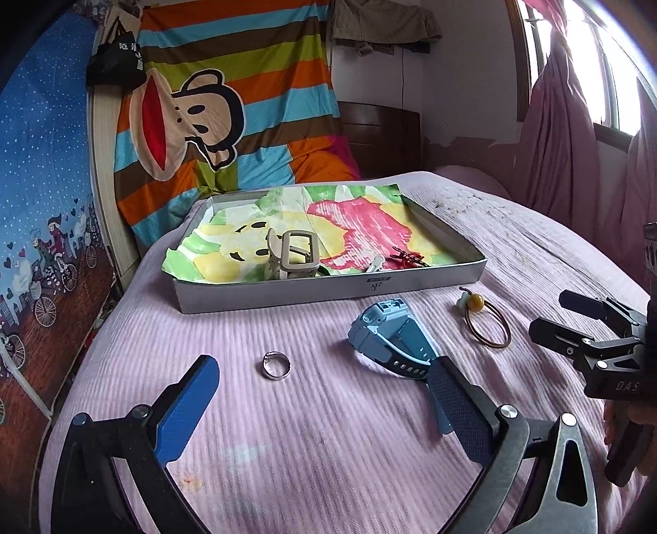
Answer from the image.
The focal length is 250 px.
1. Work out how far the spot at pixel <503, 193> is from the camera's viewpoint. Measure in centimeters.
92 cm
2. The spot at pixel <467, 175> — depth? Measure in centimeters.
102 cm
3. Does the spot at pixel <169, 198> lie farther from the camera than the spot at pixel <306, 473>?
yep
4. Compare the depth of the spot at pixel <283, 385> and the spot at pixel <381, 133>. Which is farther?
the spot at pixel <381, 133>
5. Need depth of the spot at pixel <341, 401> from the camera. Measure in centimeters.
15 cm
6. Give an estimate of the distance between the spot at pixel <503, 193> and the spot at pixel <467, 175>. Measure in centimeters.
21 cm
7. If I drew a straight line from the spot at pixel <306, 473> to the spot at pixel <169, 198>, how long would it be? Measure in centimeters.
123 cm
